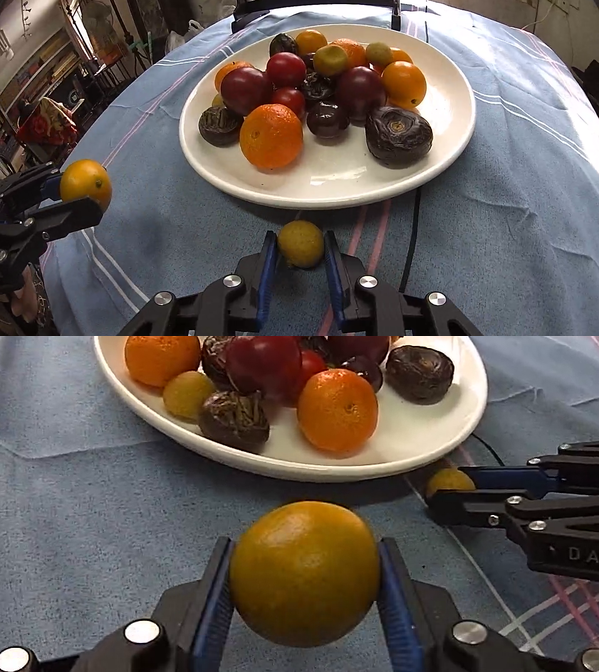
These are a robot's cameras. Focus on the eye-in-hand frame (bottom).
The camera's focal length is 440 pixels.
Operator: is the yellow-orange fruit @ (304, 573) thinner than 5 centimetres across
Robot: yes
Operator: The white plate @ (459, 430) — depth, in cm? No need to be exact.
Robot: 23 centimetres
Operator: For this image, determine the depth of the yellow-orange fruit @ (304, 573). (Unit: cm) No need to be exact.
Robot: 10 centimetres
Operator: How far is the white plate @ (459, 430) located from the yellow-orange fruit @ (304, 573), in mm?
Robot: 159 millimetres
